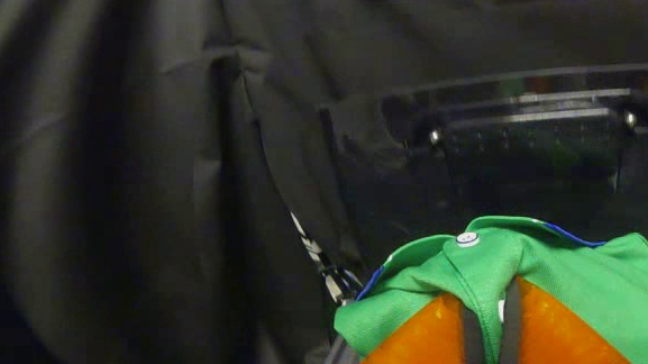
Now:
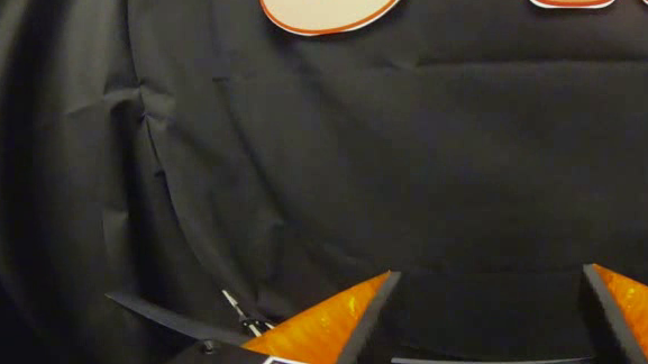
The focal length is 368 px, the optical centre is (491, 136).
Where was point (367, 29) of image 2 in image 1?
out of view
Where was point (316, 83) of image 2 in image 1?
[405, 27]
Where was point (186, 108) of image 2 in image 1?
[280, 61]
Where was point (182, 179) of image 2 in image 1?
[273, 124]
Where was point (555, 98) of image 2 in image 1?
[610, 24]
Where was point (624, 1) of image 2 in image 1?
out of view
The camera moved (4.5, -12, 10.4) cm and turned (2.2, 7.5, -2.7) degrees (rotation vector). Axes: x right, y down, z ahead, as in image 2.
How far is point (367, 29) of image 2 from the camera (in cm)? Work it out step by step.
Same point in image 1: out of view, so can't triangulate
Depth ≈ 46.6 cm
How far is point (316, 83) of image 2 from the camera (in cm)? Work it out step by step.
Same point in image 1: (405, 27)
Lens distortion: too large to triangulate
Depth ≈ 50.3 cm
